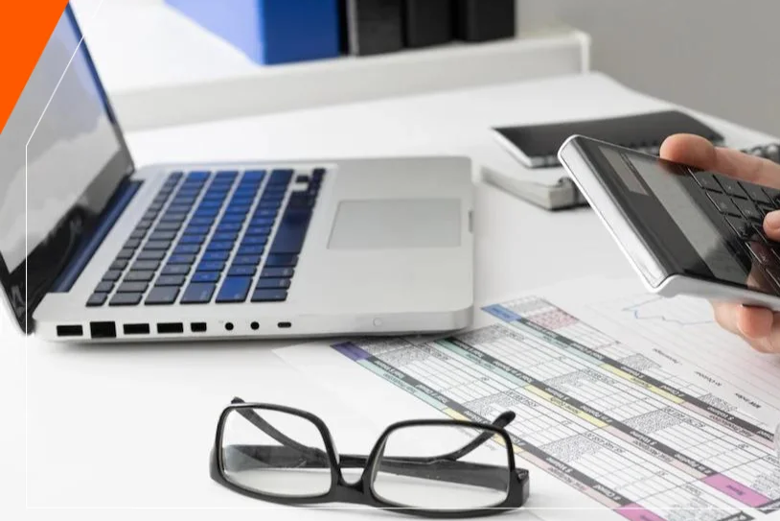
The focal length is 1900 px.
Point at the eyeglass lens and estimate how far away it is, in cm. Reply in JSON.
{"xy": [442, 467], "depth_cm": 82.2}
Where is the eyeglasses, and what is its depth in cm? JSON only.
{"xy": [387, 470], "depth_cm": 81.9}
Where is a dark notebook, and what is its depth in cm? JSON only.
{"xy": [606, 130], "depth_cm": 109.3}
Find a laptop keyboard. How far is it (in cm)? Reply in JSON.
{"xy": [214, 240], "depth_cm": 102.4}
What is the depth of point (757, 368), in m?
0.917
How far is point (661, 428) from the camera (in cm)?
85.2
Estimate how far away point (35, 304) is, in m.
0.942
